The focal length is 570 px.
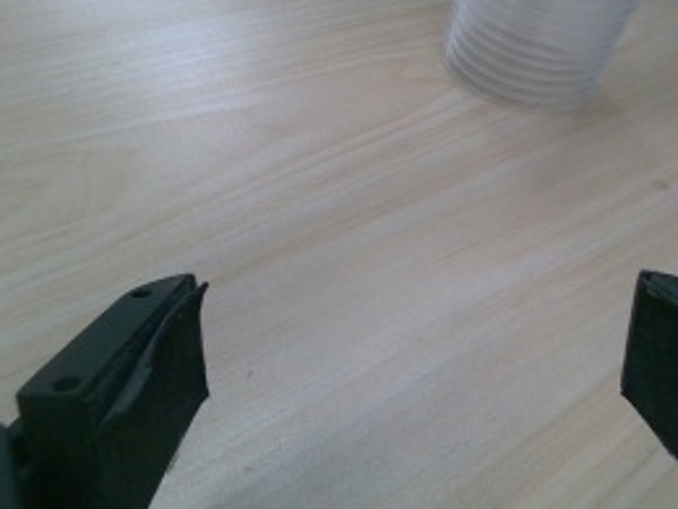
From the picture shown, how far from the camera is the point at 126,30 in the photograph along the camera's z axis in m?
0.237

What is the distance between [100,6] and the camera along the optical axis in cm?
24.6

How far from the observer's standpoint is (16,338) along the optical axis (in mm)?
147

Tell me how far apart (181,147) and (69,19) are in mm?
91

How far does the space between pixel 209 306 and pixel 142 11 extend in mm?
155

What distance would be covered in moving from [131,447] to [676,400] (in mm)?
77

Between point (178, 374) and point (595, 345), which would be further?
point (595, 345)

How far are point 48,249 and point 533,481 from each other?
0.483 ft

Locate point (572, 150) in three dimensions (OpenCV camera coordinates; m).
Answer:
(0.094, -0.042, 0.224)

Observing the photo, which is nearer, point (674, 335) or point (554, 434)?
point (674, 335)

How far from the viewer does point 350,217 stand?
18.6 cm

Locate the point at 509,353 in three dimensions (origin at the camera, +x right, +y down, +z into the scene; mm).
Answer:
(49, 29, 161)

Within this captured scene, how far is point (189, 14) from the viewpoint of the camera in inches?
9.83

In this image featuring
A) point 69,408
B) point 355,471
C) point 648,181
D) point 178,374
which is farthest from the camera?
point 648,181

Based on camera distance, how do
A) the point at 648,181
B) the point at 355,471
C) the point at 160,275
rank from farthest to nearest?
the point at 648,181, the point at 160,275, the point at 355,471

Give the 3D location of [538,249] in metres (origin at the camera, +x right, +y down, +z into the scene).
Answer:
(0.067, -0.002, 0.188)

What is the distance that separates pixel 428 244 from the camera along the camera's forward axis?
183 mm

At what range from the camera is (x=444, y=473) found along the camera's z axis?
13.7 cm

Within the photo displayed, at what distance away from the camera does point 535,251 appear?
187 mm

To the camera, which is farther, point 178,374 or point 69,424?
point 178,374

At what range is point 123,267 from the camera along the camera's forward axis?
0.539ft

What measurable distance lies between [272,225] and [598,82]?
175 millimetres

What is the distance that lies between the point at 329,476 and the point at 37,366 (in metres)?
0.078
